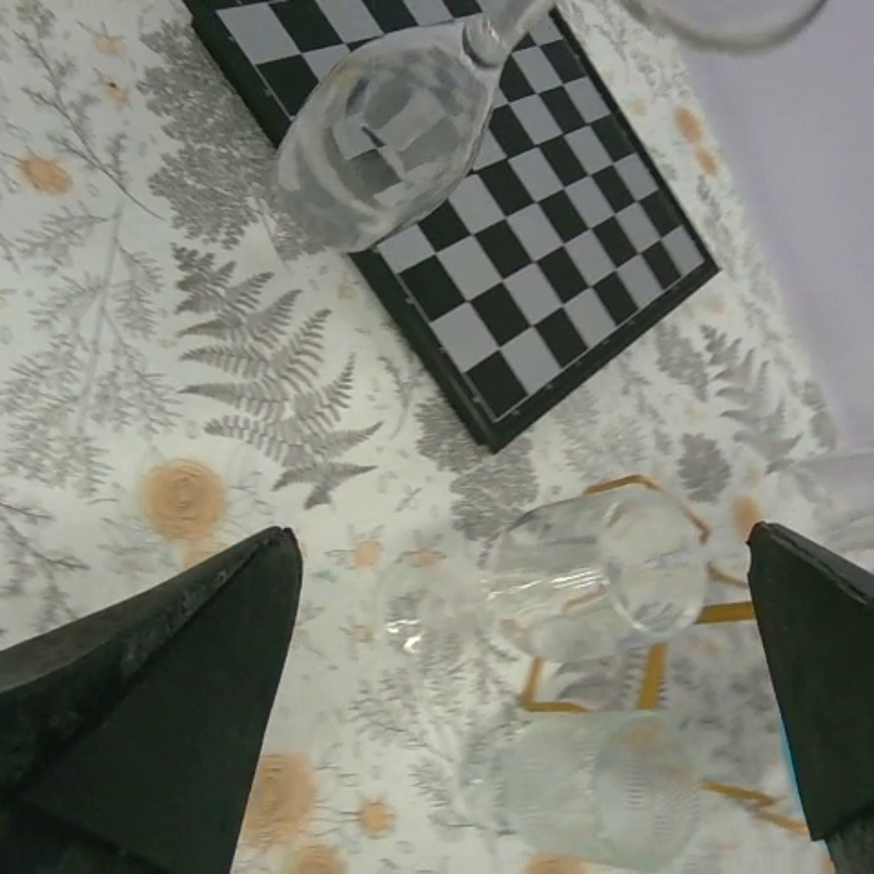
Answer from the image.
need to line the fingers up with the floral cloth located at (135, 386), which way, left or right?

Left

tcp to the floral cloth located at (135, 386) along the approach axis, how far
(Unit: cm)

18.5 centimeters

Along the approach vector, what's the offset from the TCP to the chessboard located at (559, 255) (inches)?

14.9 inches

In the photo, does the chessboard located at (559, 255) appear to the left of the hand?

No

